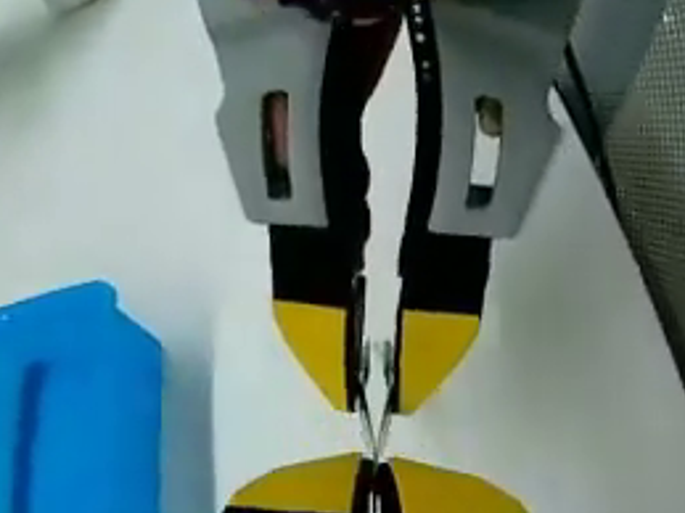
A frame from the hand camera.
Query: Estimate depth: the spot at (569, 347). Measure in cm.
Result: ~20.6 cm
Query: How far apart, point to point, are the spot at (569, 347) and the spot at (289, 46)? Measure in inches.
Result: ~6.2 in
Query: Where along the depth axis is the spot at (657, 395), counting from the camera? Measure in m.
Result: ~0.182 m
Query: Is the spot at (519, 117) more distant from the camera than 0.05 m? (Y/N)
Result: Y
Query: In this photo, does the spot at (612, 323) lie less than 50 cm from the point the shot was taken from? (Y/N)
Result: Y
